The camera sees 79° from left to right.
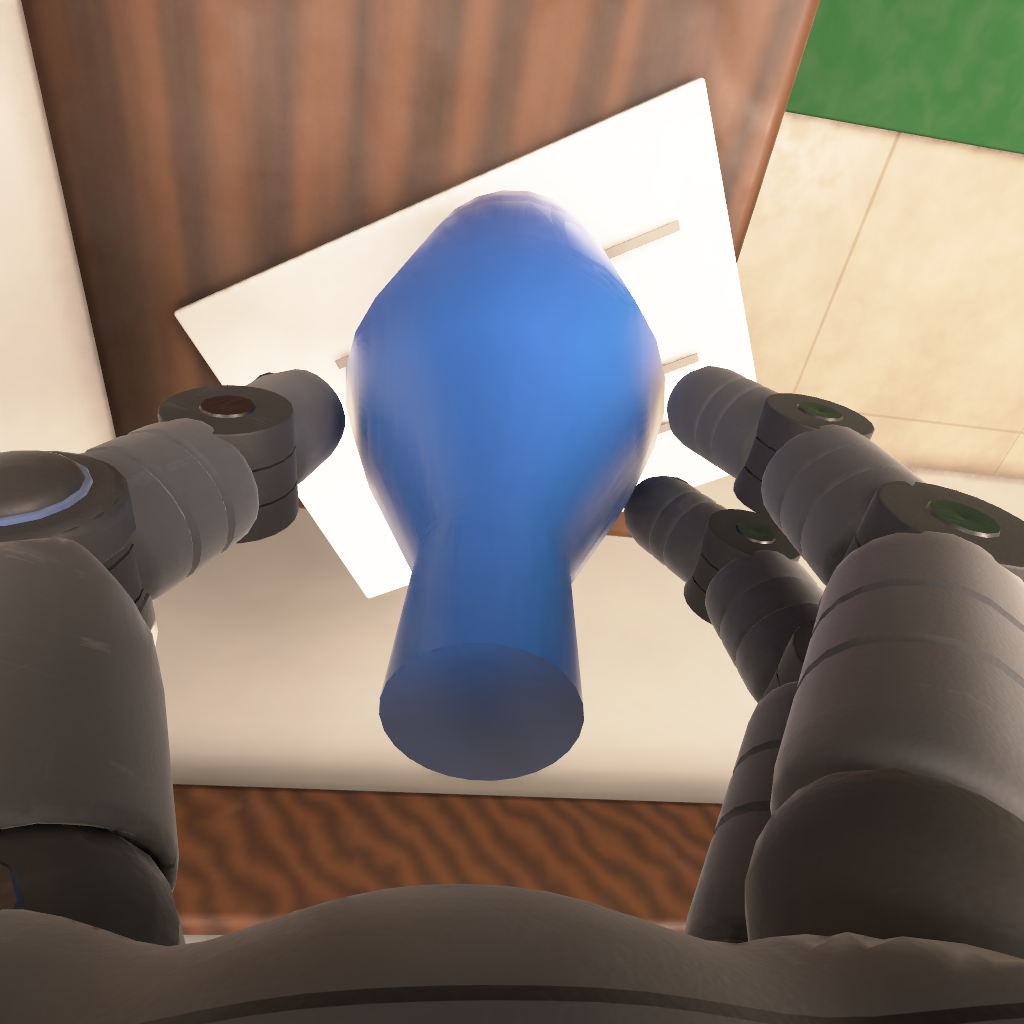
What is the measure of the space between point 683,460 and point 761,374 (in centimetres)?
87.7

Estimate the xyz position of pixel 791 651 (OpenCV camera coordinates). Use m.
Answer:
(0.049, 0.024, 0.108)

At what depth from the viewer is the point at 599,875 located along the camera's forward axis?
45.4cm

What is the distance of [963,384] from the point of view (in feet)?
3.876

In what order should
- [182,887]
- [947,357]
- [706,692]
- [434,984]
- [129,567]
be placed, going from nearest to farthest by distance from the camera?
1. [434,984]
2. [129,567]
3. [182,887]
4. [706,692]
5. [947,357]

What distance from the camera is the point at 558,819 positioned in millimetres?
486

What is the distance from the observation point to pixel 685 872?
46.5 centimetres

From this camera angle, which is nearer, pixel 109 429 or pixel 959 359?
pixel 109 429

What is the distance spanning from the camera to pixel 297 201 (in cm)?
30.0

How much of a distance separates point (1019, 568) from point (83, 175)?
1.238ft

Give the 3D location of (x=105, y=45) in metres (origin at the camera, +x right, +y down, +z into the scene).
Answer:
(-0.174, -0.200, 0.265)

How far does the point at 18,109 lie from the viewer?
0.249 metres

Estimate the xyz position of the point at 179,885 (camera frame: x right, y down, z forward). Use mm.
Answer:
(-220, 247, 410)

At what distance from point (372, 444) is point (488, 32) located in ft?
0.794

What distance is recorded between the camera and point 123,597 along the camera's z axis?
0.258ft

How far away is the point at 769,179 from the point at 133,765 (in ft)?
3.784

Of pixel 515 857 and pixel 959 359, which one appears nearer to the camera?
pixel 515 857

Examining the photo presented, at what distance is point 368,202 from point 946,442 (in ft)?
4.393

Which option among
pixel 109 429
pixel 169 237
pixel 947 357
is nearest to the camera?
pixel 169 237

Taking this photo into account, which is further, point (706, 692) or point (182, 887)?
point (706, 692)

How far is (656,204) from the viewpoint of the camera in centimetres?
30.2

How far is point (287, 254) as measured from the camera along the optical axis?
31.3 centimetres

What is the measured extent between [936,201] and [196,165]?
1152mm
